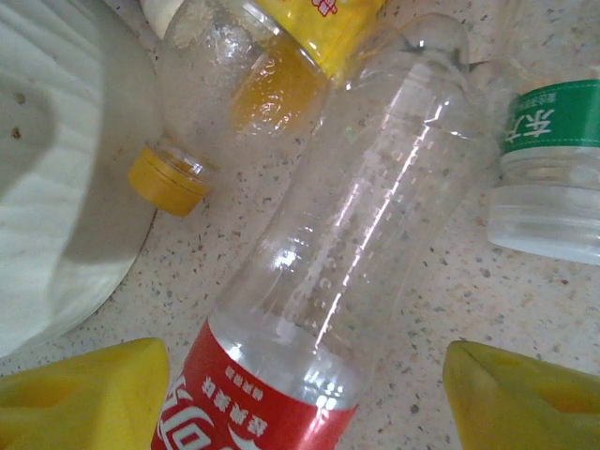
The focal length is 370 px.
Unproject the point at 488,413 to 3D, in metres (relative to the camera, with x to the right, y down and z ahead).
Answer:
(0.038, 0.038, 0.072)

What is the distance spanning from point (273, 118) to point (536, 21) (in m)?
0.114

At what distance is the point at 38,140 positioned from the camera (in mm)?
121

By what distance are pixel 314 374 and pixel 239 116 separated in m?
0.093

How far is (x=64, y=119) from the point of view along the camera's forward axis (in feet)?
0.425

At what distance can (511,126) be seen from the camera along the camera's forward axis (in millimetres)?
115

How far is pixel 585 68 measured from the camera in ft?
0.461

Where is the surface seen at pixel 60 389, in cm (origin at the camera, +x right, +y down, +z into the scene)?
(-4.7, 3.2, 7.1)

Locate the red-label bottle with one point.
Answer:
(347, 235)

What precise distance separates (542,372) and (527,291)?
0.263ft

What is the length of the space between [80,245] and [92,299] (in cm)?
4.2

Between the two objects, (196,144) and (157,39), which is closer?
(196,144)

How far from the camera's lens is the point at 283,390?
0.102 meters

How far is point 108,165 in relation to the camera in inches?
6.02

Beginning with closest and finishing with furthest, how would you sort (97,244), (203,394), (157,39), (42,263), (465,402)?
1. (465,402)
2. (203,394)
3. (42,263)
4. (97,244)
5. (157,39)

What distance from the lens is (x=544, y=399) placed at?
0.068 m

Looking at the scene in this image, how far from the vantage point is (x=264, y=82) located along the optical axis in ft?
0.432

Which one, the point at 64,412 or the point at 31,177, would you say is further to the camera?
the point at 31,177
